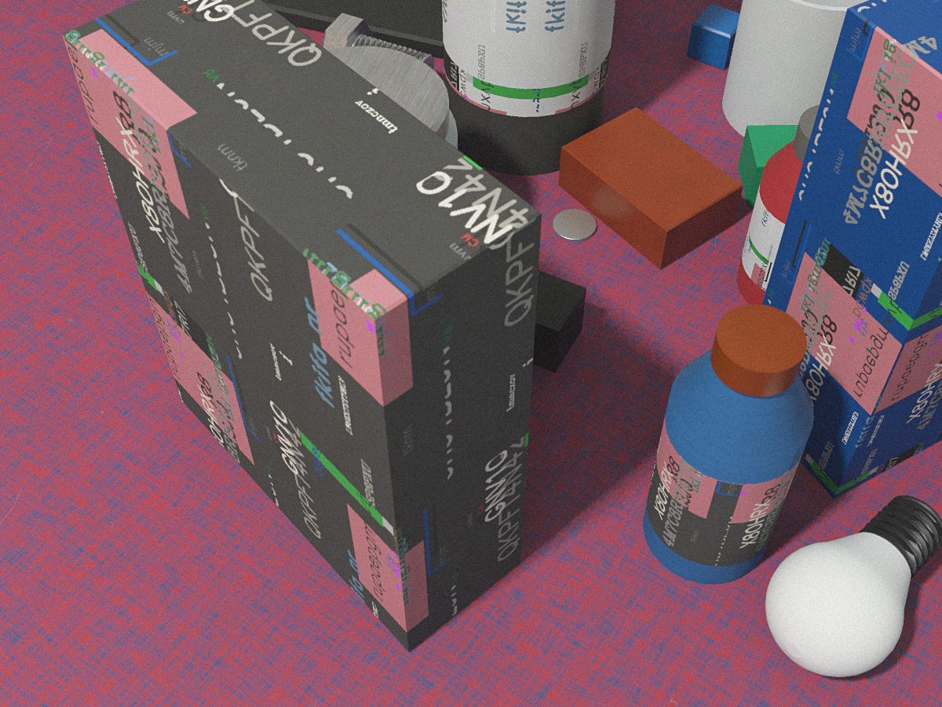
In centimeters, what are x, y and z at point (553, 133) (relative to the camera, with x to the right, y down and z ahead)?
(4.3, -11.5, 60.3)

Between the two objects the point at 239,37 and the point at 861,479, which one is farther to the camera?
the point at 861,479

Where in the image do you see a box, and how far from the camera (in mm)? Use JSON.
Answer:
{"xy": [326, 292], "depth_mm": 313}

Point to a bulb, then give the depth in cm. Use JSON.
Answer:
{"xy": [852, 591], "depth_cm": 41.3}

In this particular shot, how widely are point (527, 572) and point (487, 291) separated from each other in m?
0.181

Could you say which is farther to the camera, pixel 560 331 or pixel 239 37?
pixel 560 331

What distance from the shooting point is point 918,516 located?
44.8 cm

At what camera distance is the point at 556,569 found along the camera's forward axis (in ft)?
1.554

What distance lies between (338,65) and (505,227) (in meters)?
0.088

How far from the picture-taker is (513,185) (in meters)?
0.619

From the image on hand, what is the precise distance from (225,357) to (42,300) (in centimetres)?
18.4

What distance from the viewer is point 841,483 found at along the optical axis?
48.5cm

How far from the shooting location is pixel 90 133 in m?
0.647

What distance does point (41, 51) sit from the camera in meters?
0.694

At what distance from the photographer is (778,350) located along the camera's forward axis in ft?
1.264

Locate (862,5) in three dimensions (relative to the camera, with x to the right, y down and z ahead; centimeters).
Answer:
(12.6, -11.2, 37.3)

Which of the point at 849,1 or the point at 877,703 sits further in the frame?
the point at 849,1

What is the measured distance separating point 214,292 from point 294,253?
89mm

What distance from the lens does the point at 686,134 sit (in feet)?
2.114
